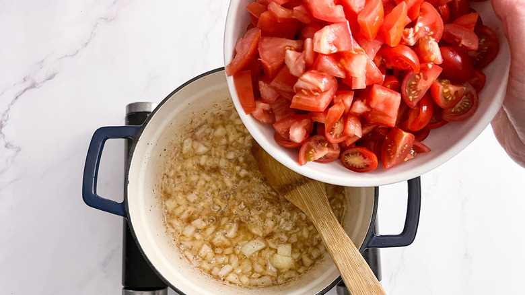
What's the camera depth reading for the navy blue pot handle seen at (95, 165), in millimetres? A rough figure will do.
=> 600 mm.
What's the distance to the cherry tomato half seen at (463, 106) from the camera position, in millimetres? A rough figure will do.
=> 490 mm.
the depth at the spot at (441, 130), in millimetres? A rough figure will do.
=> 517 mm.
